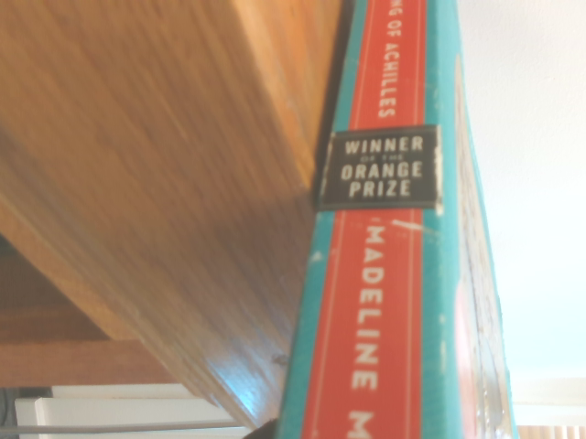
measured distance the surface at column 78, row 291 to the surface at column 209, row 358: 0.05 metres
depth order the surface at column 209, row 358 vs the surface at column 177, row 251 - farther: The surface at column 209, row 358
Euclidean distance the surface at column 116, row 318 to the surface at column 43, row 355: 0.05 metres
